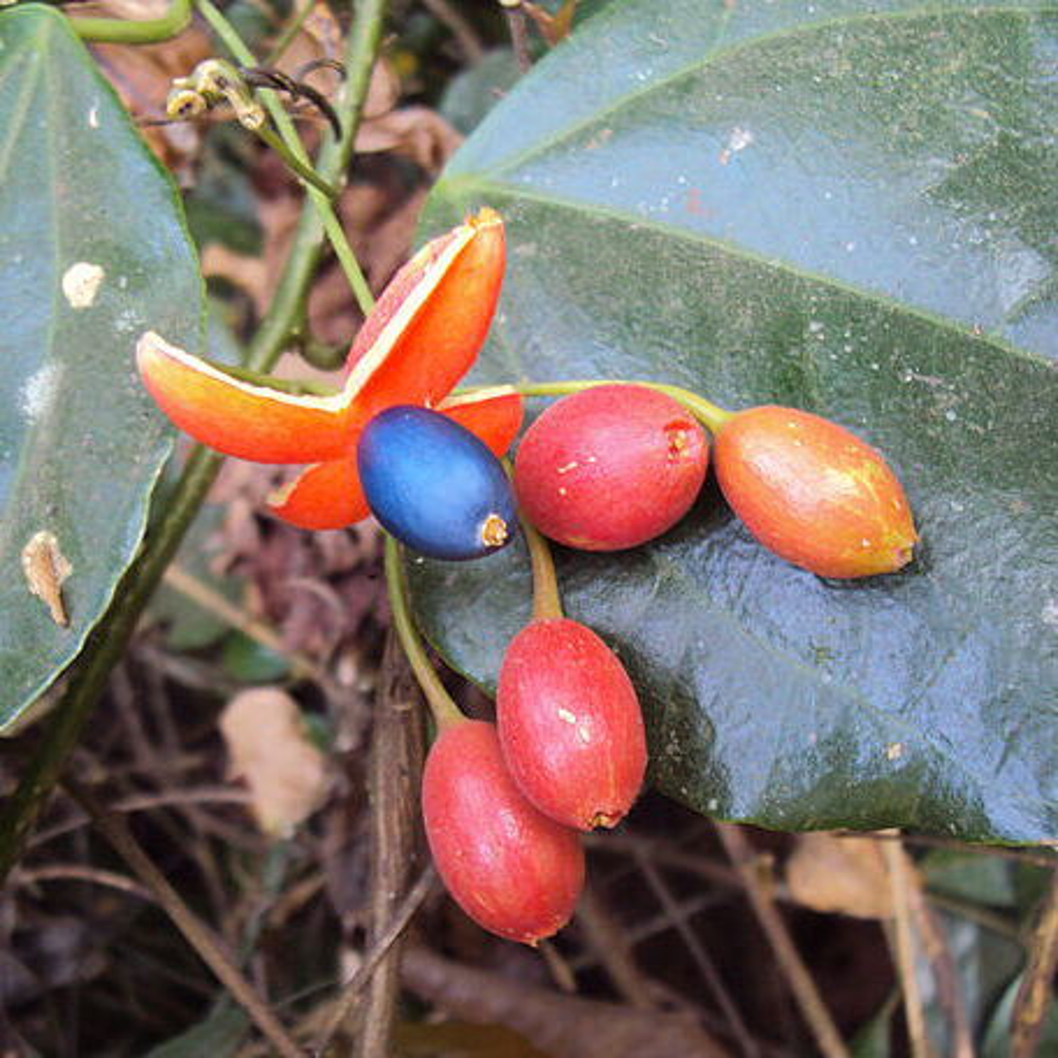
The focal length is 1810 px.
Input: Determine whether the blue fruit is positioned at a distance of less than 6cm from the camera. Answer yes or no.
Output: no
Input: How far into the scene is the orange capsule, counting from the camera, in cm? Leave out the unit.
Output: 16.0
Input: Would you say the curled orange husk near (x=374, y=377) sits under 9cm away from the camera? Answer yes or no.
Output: no
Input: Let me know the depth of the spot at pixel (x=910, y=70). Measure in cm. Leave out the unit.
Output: 18.3
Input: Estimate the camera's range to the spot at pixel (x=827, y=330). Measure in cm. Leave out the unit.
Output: 18.0
